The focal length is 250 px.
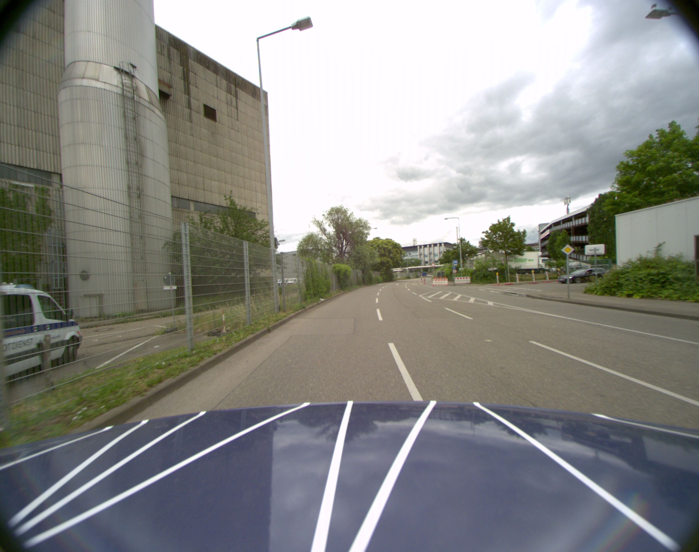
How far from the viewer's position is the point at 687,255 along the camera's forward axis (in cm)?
1205

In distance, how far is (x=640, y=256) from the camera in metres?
12.8

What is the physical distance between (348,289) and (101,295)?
63.4ft

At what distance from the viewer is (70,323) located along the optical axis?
280cm

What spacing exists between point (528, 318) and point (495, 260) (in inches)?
1114

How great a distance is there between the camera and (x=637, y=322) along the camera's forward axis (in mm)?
7897

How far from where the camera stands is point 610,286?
1323 centimetres

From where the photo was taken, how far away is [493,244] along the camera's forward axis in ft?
112

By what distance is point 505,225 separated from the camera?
3314cm

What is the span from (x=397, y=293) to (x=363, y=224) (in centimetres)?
2578

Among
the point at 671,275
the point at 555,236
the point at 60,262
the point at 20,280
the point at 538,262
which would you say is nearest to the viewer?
the point at 671,275

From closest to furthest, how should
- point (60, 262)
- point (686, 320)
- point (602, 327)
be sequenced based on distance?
1. point (602, 327)
2. point (686, 320)
3. point (60, 262)

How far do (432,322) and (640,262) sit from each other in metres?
13.4

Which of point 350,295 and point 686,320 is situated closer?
point 686,320

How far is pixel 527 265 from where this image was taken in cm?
3643

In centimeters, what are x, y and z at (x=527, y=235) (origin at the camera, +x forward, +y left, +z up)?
(3359, -2419, 584)

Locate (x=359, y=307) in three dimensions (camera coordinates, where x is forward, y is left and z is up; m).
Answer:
(12.62, -0.45, -1.50)

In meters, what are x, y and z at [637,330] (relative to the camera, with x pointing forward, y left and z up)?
(6.77, -7.91, -1.43)

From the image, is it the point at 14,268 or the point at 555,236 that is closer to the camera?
the point at 14,268

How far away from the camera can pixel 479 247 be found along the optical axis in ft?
144

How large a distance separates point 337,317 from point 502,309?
731 cm

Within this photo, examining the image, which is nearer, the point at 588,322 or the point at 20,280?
the point at 588,322

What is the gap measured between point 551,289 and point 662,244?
7560mm
